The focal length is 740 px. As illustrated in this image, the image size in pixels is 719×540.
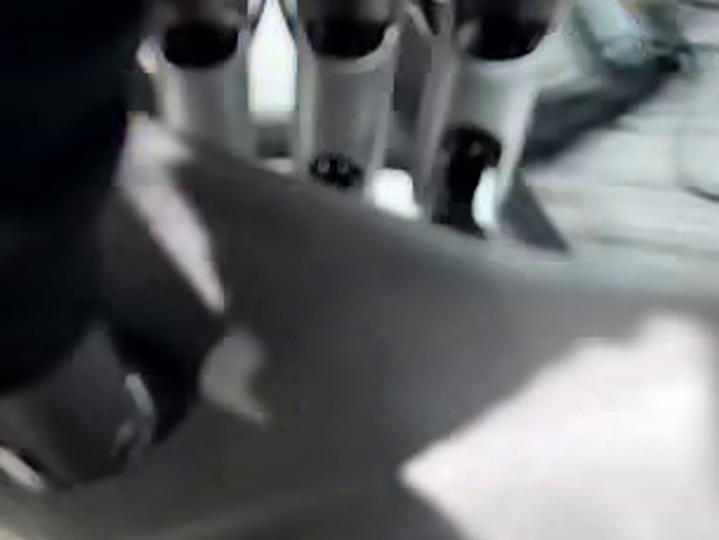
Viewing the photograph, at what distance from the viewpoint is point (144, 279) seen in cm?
11.2

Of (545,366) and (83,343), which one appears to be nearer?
(83,343)

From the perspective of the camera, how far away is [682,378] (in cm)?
14.4

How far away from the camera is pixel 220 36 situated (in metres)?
0.120

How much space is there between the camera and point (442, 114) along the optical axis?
12.4cm

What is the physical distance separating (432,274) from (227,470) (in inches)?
1.96

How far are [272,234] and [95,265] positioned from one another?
45 mm

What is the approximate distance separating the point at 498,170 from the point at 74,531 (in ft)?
0.322

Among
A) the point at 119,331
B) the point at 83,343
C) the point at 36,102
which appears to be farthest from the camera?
the point at 119,331

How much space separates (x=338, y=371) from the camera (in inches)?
5.05

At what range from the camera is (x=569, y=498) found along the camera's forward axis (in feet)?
0.455

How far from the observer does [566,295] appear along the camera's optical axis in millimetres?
135

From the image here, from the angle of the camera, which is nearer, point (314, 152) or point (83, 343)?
point (83, 343)

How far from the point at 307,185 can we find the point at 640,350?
0.224ft

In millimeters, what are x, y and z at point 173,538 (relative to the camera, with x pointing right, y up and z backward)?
(-34, -50, -131)

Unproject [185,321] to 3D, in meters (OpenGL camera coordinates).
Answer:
(-0.028, -0.008, -0.117)

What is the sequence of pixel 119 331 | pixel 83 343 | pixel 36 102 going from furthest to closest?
pixel 119 331
pixel 83 343
pixel 36 102

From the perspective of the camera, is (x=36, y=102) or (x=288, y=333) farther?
(x=288, y=333)

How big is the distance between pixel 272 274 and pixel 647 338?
70mm

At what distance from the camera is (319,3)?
11.0 cm

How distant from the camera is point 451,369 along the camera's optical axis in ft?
0.442

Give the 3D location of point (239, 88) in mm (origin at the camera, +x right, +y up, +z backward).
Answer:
(-21, 31, -127)
